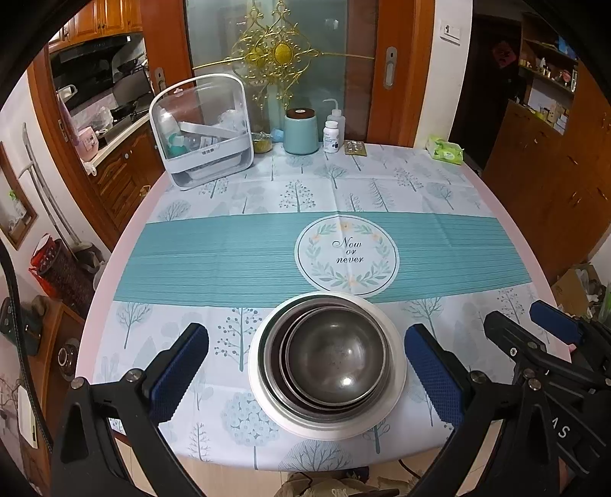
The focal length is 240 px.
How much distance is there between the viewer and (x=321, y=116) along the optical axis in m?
0.70

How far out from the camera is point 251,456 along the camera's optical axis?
22.9 cm

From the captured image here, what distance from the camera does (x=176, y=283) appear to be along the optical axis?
401 mm

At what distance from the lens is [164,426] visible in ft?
0.79

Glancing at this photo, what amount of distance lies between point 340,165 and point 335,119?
0.551 feet

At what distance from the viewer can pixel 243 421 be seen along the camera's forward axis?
0.858 feet

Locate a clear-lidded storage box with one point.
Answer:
(202, 133)

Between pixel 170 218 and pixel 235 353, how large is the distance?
38.8cm

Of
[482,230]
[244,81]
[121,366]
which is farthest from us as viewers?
[244,81]

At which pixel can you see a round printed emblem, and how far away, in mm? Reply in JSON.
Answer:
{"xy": [347, 255], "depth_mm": 440}

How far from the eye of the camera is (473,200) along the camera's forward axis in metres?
0.56

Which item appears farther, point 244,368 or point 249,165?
point 249,165

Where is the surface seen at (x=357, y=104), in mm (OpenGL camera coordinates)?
(188, 540, -681)

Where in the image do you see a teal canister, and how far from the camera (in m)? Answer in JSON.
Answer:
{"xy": [301, 130], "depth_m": 0.616}

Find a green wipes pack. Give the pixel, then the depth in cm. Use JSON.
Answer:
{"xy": [445, 149], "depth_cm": 68.3}

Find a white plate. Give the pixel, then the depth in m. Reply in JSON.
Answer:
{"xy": [325, 427], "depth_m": 0.249}

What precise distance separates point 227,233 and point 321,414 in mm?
390

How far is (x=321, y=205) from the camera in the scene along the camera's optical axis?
52.9cm

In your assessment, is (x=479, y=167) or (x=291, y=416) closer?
(x=291, y=416)

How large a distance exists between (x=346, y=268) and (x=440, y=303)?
187mm

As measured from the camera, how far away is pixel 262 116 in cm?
71.7

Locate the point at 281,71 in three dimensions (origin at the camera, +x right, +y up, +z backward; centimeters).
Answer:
(-7.1, 59.5, -56.9)
